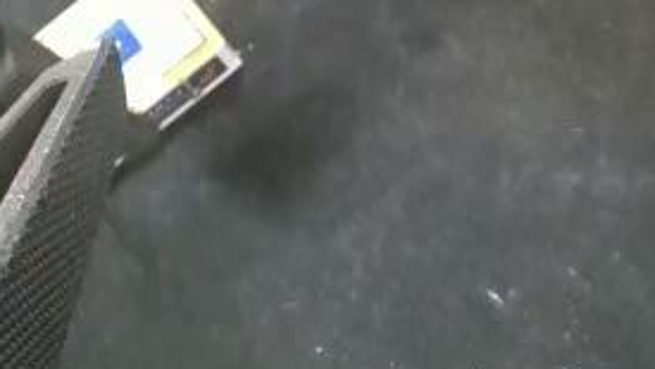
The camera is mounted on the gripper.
Question: How far away from the viewer does pixel (518, 55) sit? Use cm. Leave out the unit.
Answer: 25.9

Question: Depth reading at pixel (325, 170)? Use cm. Leave out the unit.
Answer: 26.6

Question: Hey, which is nearer the camera, pixel (563, 258) or pixel (191, 194)?
Answer: pixel (563, 258)

Question: Has pixel (208, 320) got more than 50 cm of space between it and the camera? Yes or no?
Answer: no

Question: Taking depth into account, what's the distance between pixel (325, 170) and pixel (563, 258)? Use cm. Leave out the unit.
Answer: 8.3

Question: what is distance of pixel (282, 267) to the camera
Use cm. Leave out the unit.
Answer: 25.9

